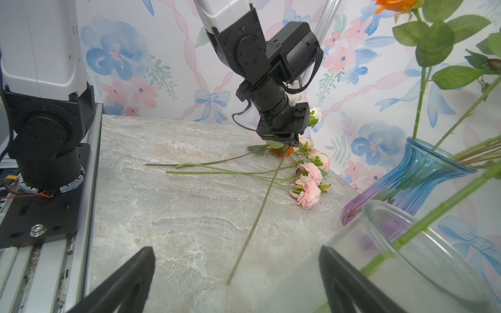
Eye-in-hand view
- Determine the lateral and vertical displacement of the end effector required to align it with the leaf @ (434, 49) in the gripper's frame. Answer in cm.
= right: 30.8, up: 10.3
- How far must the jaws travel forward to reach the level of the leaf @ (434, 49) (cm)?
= 24.8
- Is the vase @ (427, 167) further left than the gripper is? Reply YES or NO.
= NO.
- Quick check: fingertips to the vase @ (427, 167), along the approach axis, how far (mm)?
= 202
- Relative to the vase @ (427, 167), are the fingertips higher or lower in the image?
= Lower.
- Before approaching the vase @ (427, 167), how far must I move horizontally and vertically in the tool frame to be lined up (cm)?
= right: 33.7, down: 6.8
